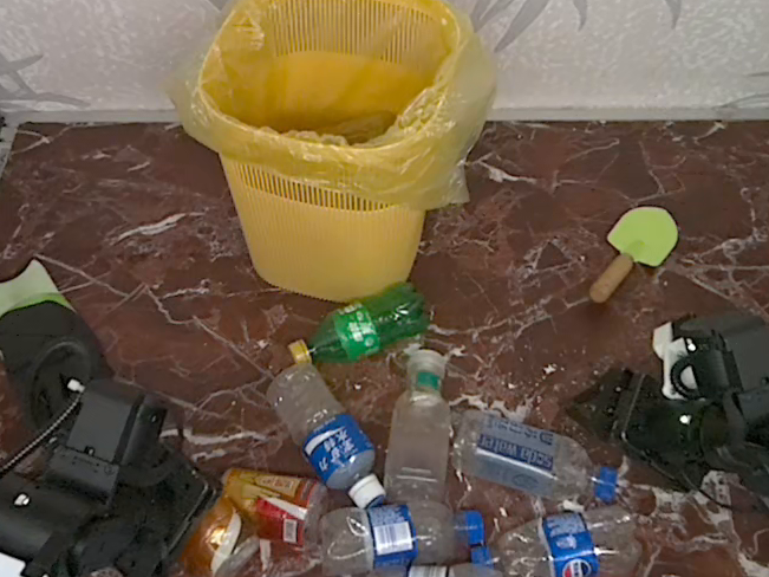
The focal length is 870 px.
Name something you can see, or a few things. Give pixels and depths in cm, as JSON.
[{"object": "green trowel wooden handle", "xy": [649, 234], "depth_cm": 110.7}, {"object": "green plastic soda bottle", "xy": [399, 315], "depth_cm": 97.3}]
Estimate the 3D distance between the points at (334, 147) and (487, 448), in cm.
33.8
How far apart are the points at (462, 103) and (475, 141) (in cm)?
5.7
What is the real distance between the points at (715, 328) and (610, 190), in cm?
50.5
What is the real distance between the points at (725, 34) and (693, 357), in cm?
65.4
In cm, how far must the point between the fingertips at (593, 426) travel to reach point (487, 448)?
10.7
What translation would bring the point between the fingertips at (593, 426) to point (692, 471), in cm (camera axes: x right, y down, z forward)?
4.6, 0.1, -13.6
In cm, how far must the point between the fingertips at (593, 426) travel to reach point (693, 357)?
18.8
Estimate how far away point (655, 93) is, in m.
1.276
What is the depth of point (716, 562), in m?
0.853
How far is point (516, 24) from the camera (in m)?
1.179
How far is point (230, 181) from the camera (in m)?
0.939
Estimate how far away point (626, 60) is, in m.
1.228
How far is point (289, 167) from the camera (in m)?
0.812
